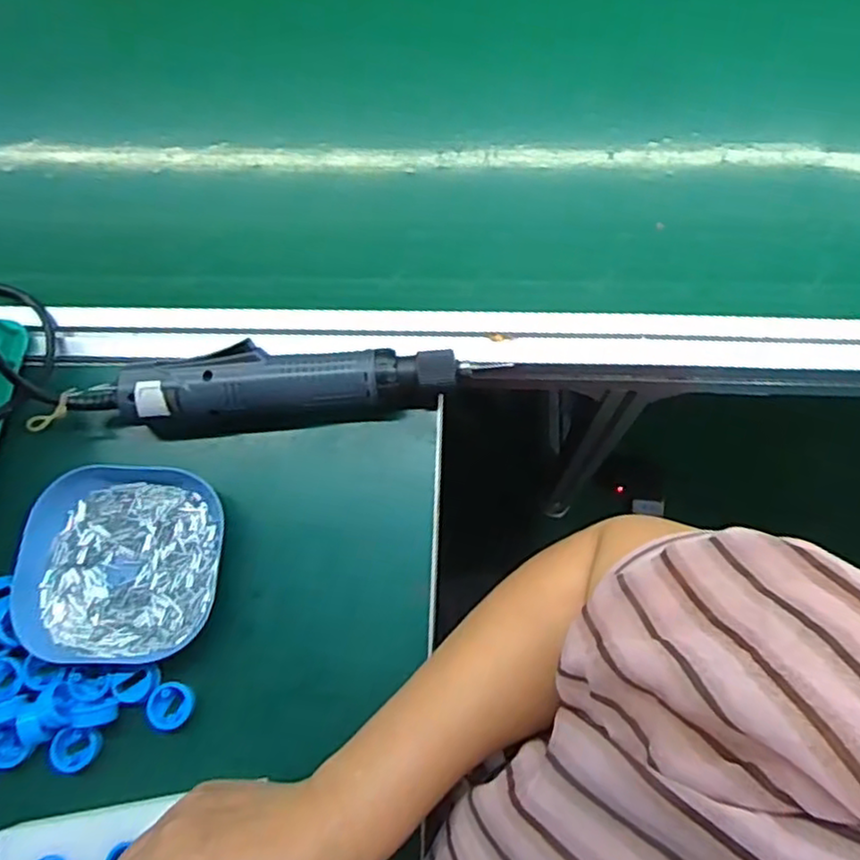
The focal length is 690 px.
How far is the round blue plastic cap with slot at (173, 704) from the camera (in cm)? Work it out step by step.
Opposite edges: (170, 681), (170, 732)
True size parallel to the image plane ≈ 3.2 cm
Apparent size = 732 − 681 = 51 px
Distance from the camera = focal length × true size / apparent size = 690 × 3.2 / 51 = 43.3 cm
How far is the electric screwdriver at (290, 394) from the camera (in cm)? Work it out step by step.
Opposite edges: (70, 410), (512, 364)
True size parallel to the image plane ≈ 30.9 cm
Apparent size = √((512 − 70)² + (410 − 364)²) = 444 px
Distance from the camera = focal length × true size / apparent size = 690 × 30.9 / 444 = 48.0 cm
